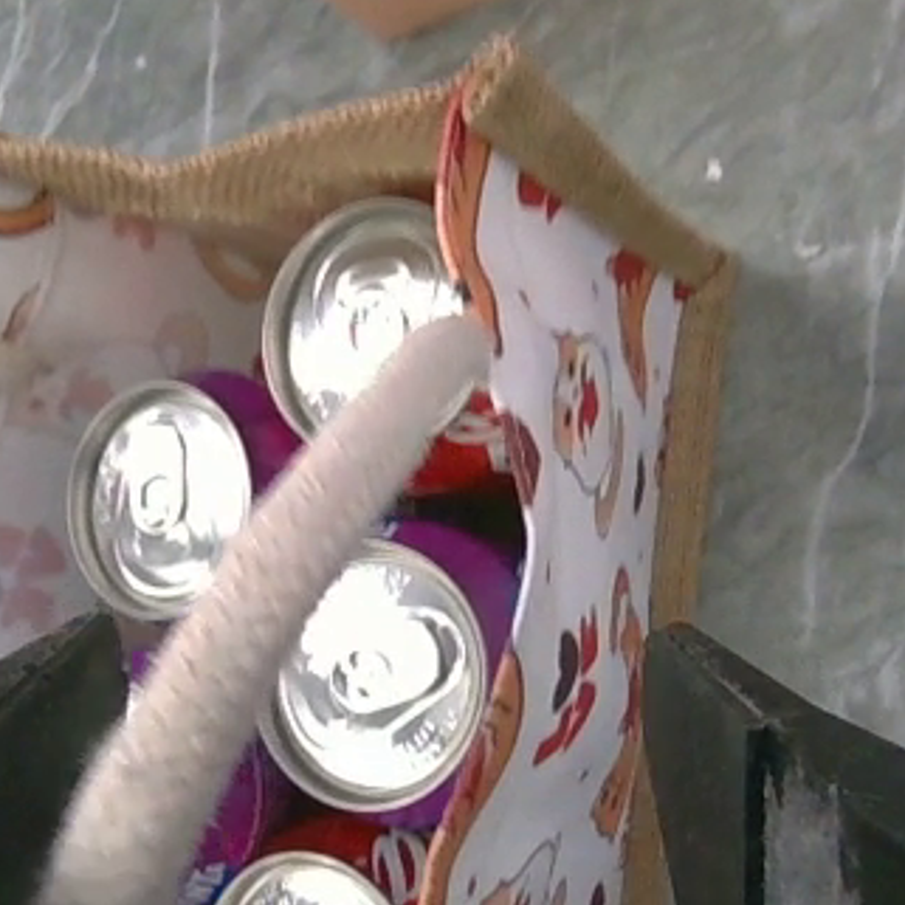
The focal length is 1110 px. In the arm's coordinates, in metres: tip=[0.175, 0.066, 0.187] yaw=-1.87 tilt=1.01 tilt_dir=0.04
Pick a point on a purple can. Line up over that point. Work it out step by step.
Purple can: at (376, 714)
Where the gripper would land: (531, 617)
Error right in the image: about -0.040 m
Error up in the image: about -0.022 m
Image right, in the arm's axes = (cos(yaw), sin(yaw)) = (cos(-1.87), sin(-1.87)) = (-0.295, -0.956)
Image up, in the arm's axes = (-sin(yaw), cos(yaw)) = (0.956, -0.295)
Move = error right * image right + error up * image up = -0.040 * (-0.295, -0.956) + (-0.022) * (0.956, -0.295) = (-0.009, 0.045) m
Target = tip + move = (0.175, 0.066) + (-0.009, 0.045) = (0.166, 0.111) m
Length of the move = sqrt((-0.009)^2 + 0.045^2) = 0.046 m
Lined up already (within 0.02 m)? 0.046 >= 0.02, so no
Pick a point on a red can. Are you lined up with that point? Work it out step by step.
Red can: at (393, 855)
Where the gripper would land: (531, 617)
Error right in the image: about -0.043 m
Error up in the image: about -0.052 m
Image right, in the arm's axes = (cos(yaw), sin(yaw)) = (cos(-1.87), sin(-1.87)) = (-0.295, -0.956)
Image up, in the arm's axes = (-sin(yaw), cos(yaw)) = (0.956, -0.295)
Move = error right * image right + error up * image up = -0.043 * (-0.295, -0.956) + (-0.052) * (0.956, -0.295) = (-0.037, 0.056) m
Target = tip + move = (0.175, 0.066) + (-0.037, 0.056) = (0.138, 0.122) m
Length of the move = sqrt((-0.037)^2 + 0.056^2) = 0.067 m
Lined up (within 0.02 m)? 0.067 >= 0.02, so no
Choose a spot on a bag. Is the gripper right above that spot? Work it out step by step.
Bag: at (85, 274)
Where the gripper would land: (531, 617)
Error right in the image: about -0.121 m
Error up in the image: about 0.078 m
Image right, in the arm's axes = (cos(yaw), sin(yaw)) = (cos(-1.87), sin(-1.87)) = (-0.295, -0.956)
Image up, in the arm's axes = (-sin(yaw), cos(yaw)) = (0.956, -0.295)
Move = error right * image right + error up * image up = -0.121 * (-0.295, -0.956) + 0.078 * (0.956, -0.295) = (0.110, 0.093) m
Target = tip + move = (0.175, 0.066) + (0.110, 0.093) = (0.285, 0.159) m
Length of the move = sqrt(0.110^2 + 0.093^2) = 0.144 m
Lined up (within 0.02 m)? 0.144 >= 0.02, so no
